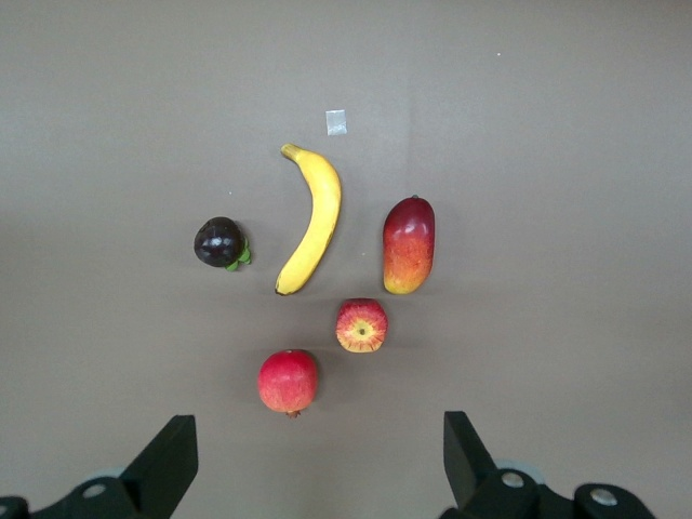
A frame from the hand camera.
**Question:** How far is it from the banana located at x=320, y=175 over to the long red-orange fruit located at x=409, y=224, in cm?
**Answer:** 12.2 centimeters or so.

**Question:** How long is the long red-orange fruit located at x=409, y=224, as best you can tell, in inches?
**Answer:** 4.5 inches.

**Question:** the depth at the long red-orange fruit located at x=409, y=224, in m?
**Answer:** Estimated at 0.489 meters.

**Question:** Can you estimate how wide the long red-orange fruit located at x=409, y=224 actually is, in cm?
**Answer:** Maybe 6.0 centimeters.

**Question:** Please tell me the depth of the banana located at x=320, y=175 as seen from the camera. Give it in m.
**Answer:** The camera is 0.508 meters from the banana located at x=320, y=175.

